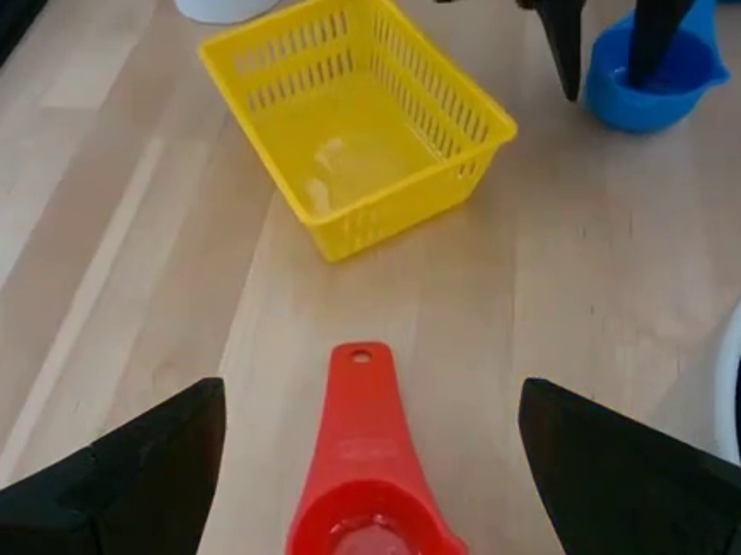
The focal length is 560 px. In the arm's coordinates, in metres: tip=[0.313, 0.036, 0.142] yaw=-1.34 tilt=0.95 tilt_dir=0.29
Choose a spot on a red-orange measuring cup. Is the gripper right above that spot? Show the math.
Red-orange measuring cup: pixel (376, 552)
Spot straight below the gripper: (372, 541)
Offset right in the picture ~ 0.002 m
Offset up in the picture ~ -0.005 m
Picture right, in the arm's axes = (cos(yaw), sin(yaw)) = (cos(-1.34), sin(-1.34)) = (0.229, -0.973)
Picture up, in the arm's axes = (-sin(yaw), cos(yaw)) = (0.973, 0.229)
Move = offset right * picture right + offset up * picture up = 0.002 * (0.229, -0.973) + (-0.005) * (0.973, 0.229) = (-0.004, -0.003) m
Goal = tip + move = (0.313, 0.036) + (-0.004, -0.003) = (0.309, 0.033) m
Length of the move = sqrt((-0.004)**2 + (-0.003)**2) = 0.005 m
Lined up (within 0.02 m)? 0.005 < 0.02, so yes
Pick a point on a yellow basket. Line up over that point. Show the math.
Yellow basket: pixel (376, 132)
Spot straight below the gripper: (372, 541)
Offset right in the picture ~ 0.016 m
Offset up in the picture ~ 0.235 m
Picture right, in the arm's axes = (cos(yaw), sin(yaw)) = (cos(-1.34), sin(-1.34)) = (0.229, -0.973)
Picture up, in the arm's axes = (-sin(yaw), cos(yaw)) = (0.973, 0.229)
Move = offset right * picture right + offset up * picture up = 0.016 * (0.229, -0.973) + 0.235 * (0.973, 0.229) = (0.232, 0.038) m
Goal = tip + move = (0.313, 0.036) + (0.232, 0.038) = (0.545, 0.074) m
Length of the move = sqrt(0.232**2 + 0.038**2) = 0.235 m
Lined up before moving (within 0.02 m)? 0.235 >= 0.02, so no
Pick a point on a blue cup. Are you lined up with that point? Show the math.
Blue cup: pixel (634, 110)
Spot straight below the gripper: (372, 541)
Offset right in the picture ~ 0.155 m
Offset up in the picture ~ 0.211 m
Picture right, in the arm's axes = (cos(yaw), sin(yaw)) = (cos(-1.34), sin(-1.34)) = (0.229, -0.973)
Picture up, in the arm's axes = (-sin(yaw), cos(yaw)) = (0.973, 0.229)
Move = offset right * picture right + offset up * picture up = 0.155 * (0.229, -0.973) + 0.211 * (0.973, 0.229) = (0.241, -0.102) m
Goal = tip + move = (0.313, 0.036) + (0.241, -0.102) = (0.554, -0.066) m
Length of the move = sqrt(0.241**2 + (-0.102)**2) = 0.262 m
Lined up (within 0.02 m)? 0.262 >= 0.02, so no
